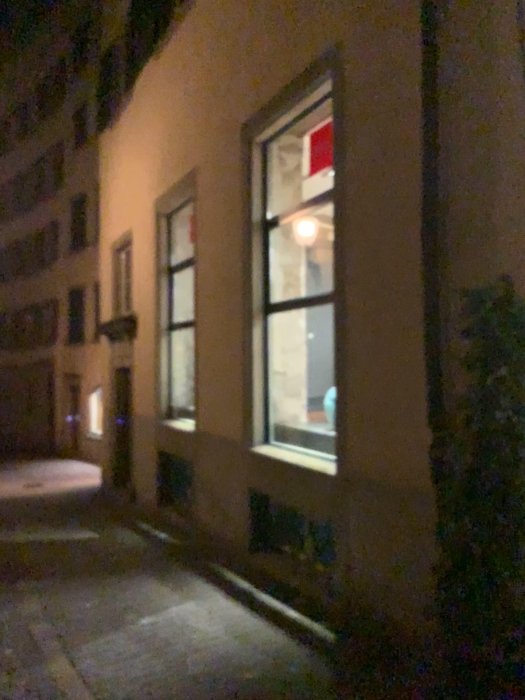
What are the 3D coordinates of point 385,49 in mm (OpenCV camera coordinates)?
(848, -2001, 4047)

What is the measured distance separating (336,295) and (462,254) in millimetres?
1278

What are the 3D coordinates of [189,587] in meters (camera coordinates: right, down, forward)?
(-0.61, 2.06, 4.98)

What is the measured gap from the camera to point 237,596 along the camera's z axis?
4754 millimetres

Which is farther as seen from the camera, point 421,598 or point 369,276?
point 369,276

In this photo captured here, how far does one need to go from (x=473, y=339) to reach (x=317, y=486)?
7.67 ft

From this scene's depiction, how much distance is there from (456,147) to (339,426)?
7.04 feet

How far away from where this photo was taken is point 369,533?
4141 mm

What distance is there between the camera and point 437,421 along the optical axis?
11.2ft

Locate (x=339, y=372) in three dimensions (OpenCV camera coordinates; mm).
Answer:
(593, 225, 4523)

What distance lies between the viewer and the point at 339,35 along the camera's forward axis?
4.45m

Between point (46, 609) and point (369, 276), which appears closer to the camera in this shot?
point (369, 276)

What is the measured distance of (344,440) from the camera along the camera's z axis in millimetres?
4445

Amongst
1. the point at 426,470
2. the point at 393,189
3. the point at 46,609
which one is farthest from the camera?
the point at 46,609

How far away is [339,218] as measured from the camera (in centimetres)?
450

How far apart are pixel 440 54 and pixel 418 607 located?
11.3 ft

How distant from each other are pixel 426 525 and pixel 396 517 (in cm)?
23

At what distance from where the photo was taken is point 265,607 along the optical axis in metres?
4.51

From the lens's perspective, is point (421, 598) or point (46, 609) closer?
point (421, 598)

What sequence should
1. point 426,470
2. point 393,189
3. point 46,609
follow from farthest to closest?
point 46,609 → point 393,189 → point 426,470

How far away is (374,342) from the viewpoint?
13.5ft

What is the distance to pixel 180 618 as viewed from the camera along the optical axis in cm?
438

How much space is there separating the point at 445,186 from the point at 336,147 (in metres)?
1.19
